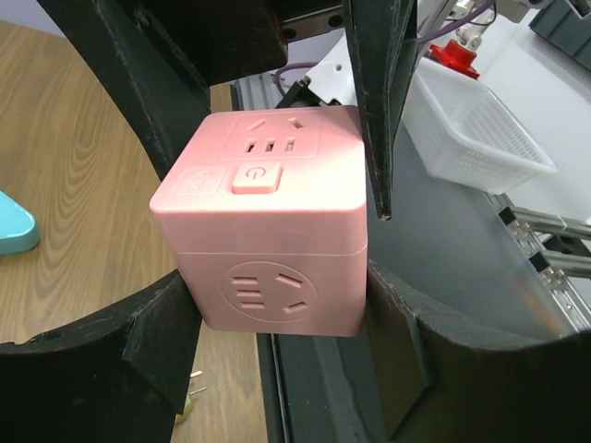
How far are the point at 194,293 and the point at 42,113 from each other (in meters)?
0.45

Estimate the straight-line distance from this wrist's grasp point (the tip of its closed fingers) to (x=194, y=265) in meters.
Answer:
0.05

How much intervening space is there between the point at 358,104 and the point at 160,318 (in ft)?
0.27

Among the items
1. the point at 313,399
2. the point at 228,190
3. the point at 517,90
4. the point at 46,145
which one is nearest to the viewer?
the point at 228,190

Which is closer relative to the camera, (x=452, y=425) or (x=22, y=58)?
(x=452, y=425)

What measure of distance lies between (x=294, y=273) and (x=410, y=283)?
0.41 m

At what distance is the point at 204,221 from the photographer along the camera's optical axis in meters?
0.10

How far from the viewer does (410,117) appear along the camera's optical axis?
2.416 ft

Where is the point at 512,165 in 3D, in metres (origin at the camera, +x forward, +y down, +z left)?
(0.637, -0.109, -0.382)

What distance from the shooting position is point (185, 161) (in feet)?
0.36

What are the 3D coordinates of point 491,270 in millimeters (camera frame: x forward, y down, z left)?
(577, 71, -311)

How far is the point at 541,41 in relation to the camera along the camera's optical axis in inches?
82.62

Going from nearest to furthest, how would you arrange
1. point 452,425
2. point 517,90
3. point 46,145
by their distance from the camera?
point 452,425 < point 46,145 < point 517,90

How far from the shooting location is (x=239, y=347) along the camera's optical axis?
0.34 meters

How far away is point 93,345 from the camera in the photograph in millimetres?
67

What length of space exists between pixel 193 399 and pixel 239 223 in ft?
0.85

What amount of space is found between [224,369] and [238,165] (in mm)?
268

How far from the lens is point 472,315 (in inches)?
19.35

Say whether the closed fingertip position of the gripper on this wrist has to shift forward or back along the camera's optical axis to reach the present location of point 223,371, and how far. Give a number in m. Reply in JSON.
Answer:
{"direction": "forward", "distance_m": 0.172}

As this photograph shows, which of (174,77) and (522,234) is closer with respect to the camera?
(174,77)

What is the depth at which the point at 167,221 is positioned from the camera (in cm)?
9.7

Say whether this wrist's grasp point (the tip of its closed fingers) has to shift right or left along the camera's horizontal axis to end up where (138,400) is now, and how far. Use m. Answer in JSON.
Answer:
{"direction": "left", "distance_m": 0.032}

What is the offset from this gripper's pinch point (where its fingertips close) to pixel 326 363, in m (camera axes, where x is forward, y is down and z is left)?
(0.216, 0.122, -0.034)

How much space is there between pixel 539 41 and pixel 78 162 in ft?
8.50

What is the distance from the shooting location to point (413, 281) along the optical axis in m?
0.49

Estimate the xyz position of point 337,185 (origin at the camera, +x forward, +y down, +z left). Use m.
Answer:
(0.093, -0.011, -0.010)

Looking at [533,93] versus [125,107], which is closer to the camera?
[125,107]
